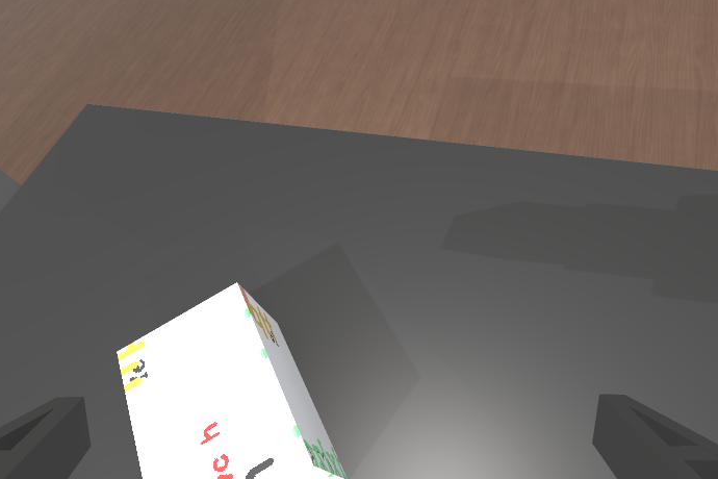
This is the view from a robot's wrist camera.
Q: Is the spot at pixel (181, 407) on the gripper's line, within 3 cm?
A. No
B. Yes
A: A.
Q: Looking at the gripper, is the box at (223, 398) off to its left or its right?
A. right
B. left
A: B.
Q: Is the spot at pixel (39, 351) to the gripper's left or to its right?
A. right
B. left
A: B.
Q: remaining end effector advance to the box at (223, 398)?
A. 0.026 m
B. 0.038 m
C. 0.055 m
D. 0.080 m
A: C.
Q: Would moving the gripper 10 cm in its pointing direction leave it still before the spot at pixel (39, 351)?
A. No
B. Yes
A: B.
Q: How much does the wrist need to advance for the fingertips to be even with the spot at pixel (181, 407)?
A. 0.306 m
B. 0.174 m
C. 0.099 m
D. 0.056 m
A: D.
